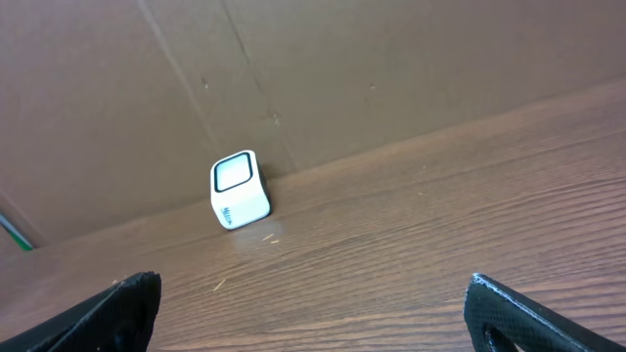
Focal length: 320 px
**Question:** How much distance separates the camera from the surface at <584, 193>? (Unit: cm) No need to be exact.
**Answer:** 33 centimetres.

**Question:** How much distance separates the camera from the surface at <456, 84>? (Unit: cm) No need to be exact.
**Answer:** 56 centimetres.

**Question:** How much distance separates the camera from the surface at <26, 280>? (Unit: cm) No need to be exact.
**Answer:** 69 centimetres.

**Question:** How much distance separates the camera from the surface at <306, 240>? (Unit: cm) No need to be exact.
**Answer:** 44 centimetres.

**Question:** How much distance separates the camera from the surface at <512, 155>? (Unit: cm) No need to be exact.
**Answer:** 44 centimetres.

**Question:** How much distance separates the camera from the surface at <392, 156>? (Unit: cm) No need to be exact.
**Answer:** 57 centimetres.

